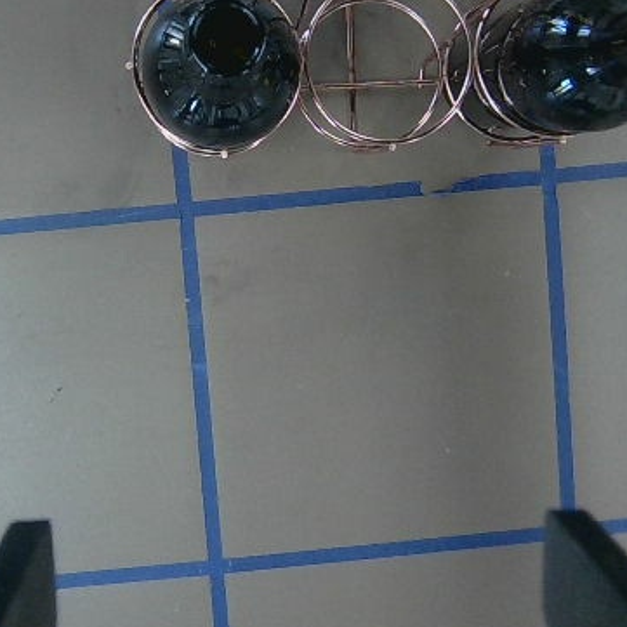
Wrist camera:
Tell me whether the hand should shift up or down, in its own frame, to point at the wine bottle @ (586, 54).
Up
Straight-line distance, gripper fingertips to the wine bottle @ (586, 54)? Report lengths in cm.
Approx. 26.5cm
